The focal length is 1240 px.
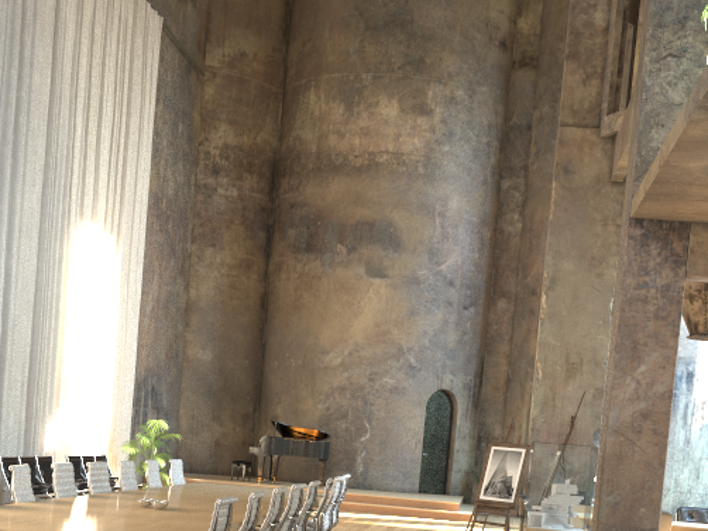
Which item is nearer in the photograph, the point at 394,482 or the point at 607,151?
the point at 607,151

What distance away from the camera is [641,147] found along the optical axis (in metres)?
12.8

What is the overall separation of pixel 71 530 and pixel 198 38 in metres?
21.1

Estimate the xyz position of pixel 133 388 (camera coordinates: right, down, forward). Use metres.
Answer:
(-4.09, 2.24, 22.99)

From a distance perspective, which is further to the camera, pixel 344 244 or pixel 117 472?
pixel 344 244

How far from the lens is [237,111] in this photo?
92.2 feet

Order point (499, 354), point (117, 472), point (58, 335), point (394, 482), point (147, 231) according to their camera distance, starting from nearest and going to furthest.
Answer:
1. point (58, 335)
2. point (117, 472)
3. point (147, 231)
4. point (394, 482)
5. point (499, 354)

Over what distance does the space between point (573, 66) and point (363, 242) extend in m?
7.66

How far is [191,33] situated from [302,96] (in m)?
2.83

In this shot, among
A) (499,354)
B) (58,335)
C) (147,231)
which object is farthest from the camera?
(499,354)

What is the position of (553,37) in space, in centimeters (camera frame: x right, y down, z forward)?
(428, -476, 2817)

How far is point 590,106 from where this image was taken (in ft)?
66.0

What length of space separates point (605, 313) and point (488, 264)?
8548 mm

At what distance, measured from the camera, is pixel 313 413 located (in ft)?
86.9

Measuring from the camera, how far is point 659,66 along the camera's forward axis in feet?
42.4

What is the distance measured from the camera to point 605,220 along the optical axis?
64.7ft

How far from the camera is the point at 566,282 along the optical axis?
1966 cm

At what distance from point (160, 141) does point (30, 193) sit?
7105mm

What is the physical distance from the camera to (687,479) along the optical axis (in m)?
25.6

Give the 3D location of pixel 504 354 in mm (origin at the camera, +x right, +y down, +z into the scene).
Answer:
(3367, 1973, 27979)

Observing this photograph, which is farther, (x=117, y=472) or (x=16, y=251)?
(x=117, y=472)

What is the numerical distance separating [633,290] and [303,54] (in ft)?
55.0

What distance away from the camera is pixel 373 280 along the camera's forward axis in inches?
1046
